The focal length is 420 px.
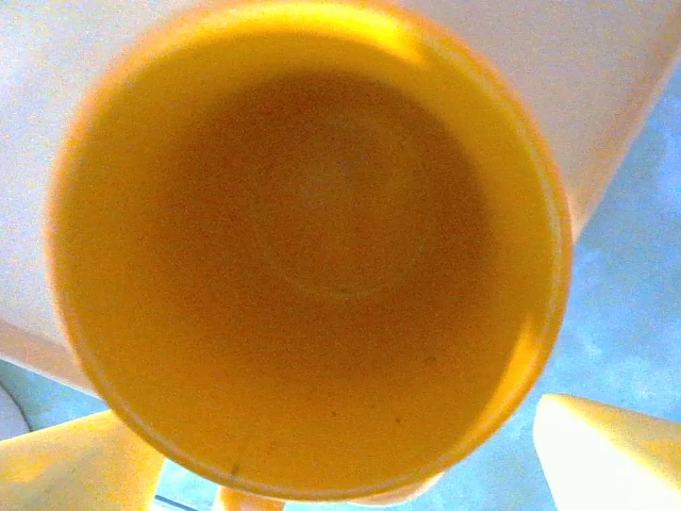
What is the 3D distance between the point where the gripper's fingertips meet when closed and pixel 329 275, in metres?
0.06

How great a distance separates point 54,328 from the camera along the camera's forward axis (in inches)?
6.99

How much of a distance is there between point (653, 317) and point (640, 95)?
0.08 m

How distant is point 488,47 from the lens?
14.0 centimetres

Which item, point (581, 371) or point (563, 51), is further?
point (581, 371)

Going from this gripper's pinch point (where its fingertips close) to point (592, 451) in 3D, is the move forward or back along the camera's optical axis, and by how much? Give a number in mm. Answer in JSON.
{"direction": "back", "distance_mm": 20}

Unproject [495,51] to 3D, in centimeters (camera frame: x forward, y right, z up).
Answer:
(14.0, 5.2, 7.0)

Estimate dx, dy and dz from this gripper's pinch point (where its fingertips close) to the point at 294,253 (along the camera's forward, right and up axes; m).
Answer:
(0.049, -0.019, 0.037)

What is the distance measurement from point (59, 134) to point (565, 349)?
0.22 m

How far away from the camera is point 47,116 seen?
158mm

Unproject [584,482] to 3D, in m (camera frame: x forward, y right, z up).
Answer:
(0.075, 0.044, -0.042)

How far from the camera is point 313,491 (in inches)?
2.55

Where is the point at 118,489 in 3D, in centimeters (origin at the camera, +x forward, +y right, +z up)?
(7.5, -4.1, -4.3)

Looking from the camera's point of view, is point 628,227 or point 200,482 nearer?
point 628,227

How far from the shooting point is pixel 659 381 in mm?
166

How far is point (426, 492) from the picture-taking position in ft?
0.61

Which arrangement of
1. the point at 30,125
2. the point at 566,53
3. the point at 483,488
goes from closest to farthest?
the point at 566,53 → the point at 30,125 → the point at 483,488

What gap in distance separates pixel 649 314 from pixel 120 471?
0.597 feet

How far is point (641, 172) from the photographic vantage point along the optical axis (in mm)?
148

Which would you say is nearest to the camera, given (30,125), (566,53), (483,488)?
(566,53)

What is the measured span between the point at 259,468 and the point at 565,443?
0.06 m

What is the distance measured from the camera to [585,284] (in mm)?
159

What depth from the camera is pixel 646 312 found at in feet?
0.52

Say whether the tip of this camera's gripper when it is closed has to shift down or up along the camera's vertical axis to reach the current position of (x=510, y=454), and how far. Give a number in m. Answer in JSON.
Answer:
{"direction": "down", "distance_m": 0.049}

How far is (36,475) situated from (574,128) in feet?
0.56

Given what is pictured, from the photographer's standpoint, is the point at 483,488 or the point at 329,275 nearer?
the point at 329,275
